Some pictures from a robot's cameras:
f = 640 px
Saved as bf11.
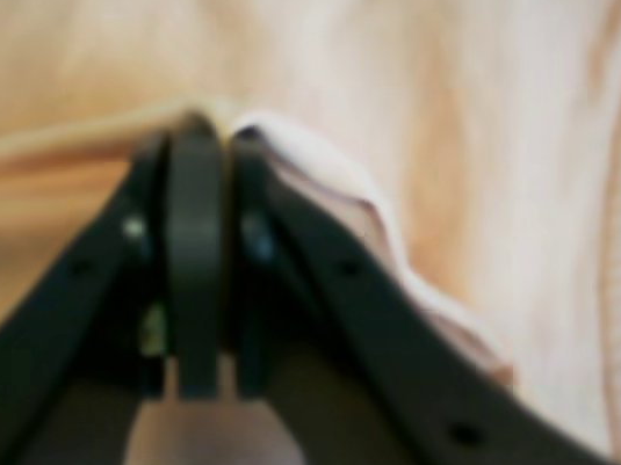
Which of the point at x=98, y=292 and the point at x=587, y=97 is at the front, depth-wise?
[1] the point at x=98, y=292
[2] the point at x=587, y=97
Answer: [1] the point at x=98, y=292
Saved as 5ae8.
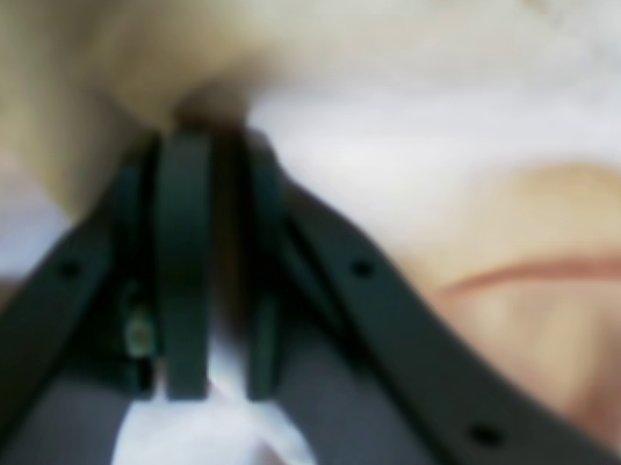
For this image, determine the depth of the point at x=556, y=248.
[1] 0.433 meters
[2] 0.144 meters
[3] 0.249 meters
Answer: [2] 0.144 meters
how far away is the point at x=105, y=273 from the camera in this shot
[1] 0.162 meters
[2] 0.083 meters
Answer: [2] 0.083 meters
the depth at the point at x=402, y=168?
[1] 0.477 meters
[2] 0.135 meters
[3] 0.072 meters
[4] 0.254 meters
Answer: [2] 0.135 meters
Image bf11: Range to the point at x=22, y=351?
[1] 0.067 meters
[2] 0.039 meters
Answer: [1] 0.067 meters
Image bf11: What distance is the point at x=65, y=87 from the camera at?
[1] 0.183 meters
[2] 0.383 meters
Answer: [1] 0.183 meters
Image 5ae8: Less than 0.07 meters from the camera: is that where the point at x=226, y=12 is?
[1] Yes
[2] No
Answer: [2] No
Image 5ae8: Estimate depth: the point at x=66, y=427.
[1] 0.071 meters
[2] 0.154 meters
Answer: [1] 0.071 meters
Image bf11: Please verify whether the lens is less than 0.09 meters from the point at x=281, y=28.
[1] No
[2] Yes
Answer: [1] No
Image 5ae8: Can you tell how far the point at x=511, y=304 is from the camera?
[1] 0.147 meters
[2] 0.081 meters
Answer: [1] 0.147 meters
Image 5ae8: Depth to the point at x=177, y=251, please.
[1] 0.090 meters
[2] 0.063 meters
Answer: [1] 0.090 meters
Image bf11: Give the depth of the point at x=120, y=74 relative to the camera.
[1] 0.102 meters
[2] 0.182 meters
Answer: [2] 0.182 meters
